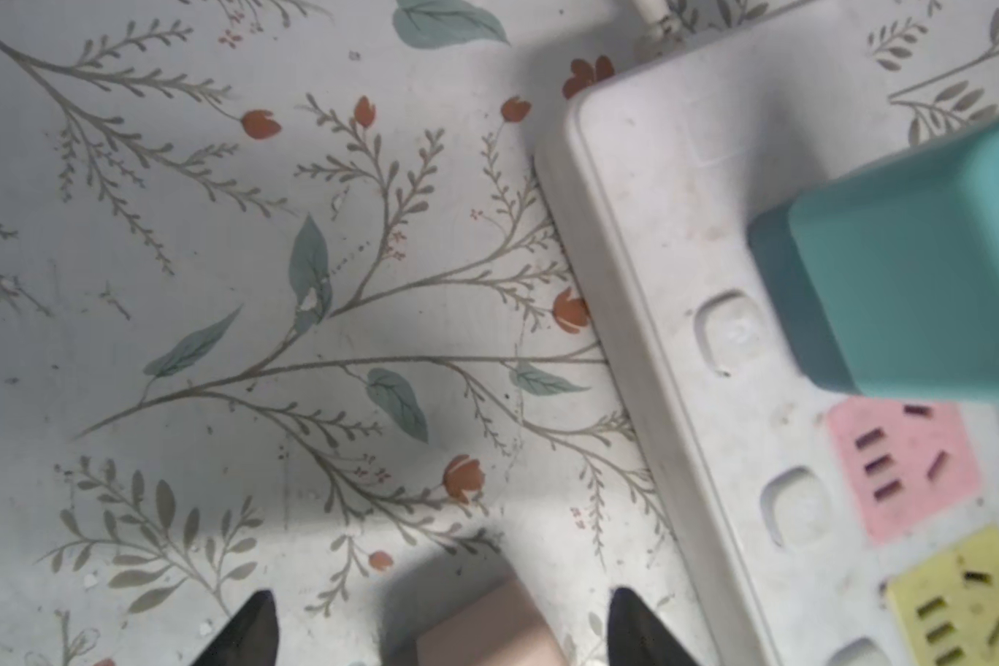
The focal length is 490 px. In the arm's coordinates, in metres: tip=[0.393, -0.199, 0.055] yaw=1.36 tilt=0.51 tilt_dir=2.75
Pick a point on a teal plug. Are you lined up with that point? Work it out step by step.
Teal plug: pixel (954, 272)
Going straight down, the gripper lands at: (421, 541)
Gap right in the image ~ 0.076 m
Gap up in the image ~ 0.059 m
Image right, in the arm's axes = (cos(yaw), sin(yaw)) = (cos(1.36), sin(1.36)) = (0.209, 0.978)
Image up, in the arm's axes = (-sin(yaw), cos(yaw)) = (-0.978, 0.209)
Move = gap right * image right + gap up * image up = 0.076 * (0.209, 0.978) + 0.059 * (-0.978, 0.209) = (-0.042, 0.087) m
New position = tip + move = (0.393, -0.199) + (-0.042, 0.087) = (0.351, -0.112) m
Length of the move = sqrt((-0.042)**2 + 0.087**2) = 0.097 m
Lined up (within 0.02 m)? 0.097 >= 0.02, so no
